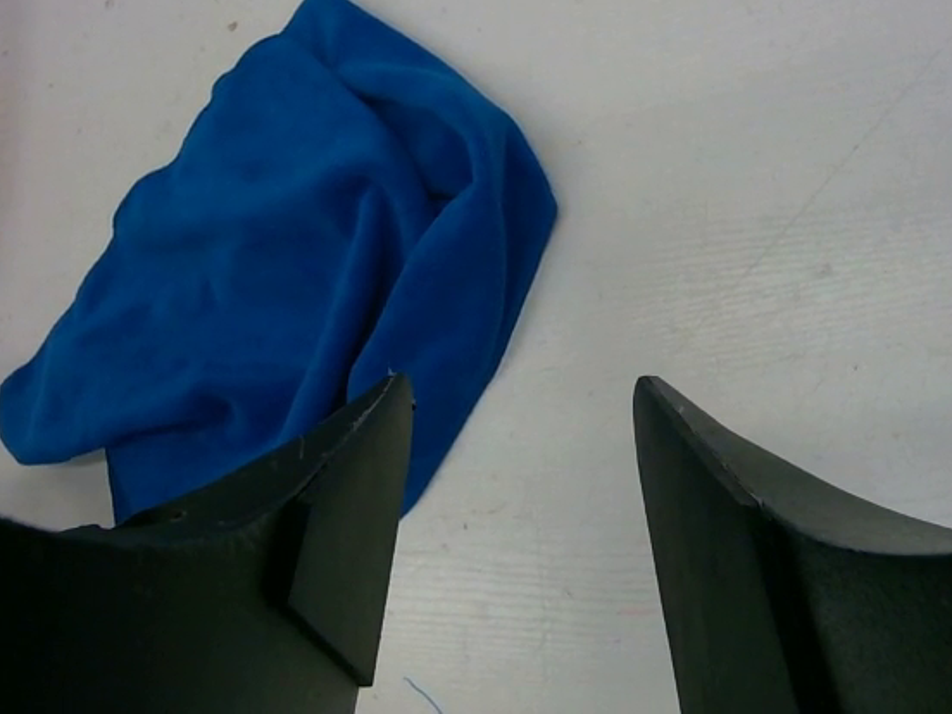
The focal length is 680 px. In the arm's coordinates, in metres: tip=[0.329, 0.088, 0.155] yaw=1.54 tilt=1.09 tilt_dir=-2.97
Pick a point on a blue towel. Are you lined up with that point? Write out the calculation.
Blue towel: at (344, 230)
Going straight down, the gripper lands at: (651, 409)
Offset right in the picture ≈ -0.131 m
Offset up in the picture ≈ 0.082 m
Picture right, in the arm's axes = (cos(yaw), sin(yaw)) = (cos(1.54), sin(1.54)) = (0.031, 1.000)
Picture up, in the arm's axes = (-sin(yaw), cos(yaw)) = (-1.000, 0.031)
Move = offset right × picture right + offset up × picture up = -0.131 × (0.031, 1.000) + 0.082 × (-1.000, 0.031) = (-0.086, -0.128) m
New position = tip + move = (0.329, 0.088) + (-0.086, -0.128) = (0.243, -0.040) m
Distance to move = √((-0.086)² + (-0.128)²) = 0.154 m
Lined up (within 0.02 m)? 0.154 ≥ 0.02, so no
